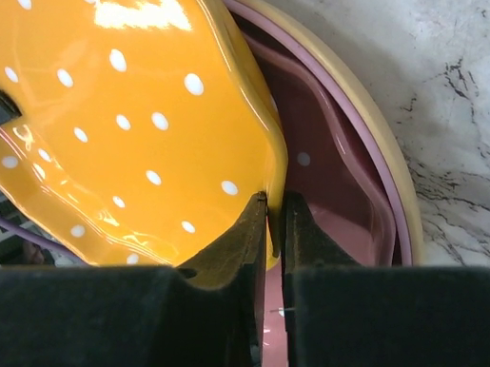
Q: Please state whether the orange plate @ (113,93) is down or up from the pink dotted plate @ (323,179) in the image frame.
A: up
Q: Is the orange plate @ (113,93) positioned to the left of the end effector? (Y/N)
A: Y
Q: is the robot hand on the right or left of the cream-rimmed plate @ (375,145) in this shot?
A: left
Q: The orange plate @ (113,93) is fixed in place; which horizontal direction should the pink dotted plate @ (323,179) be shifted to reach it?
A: left
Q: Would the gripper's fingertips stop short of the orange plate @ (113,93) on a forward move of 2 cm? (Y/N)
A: Y
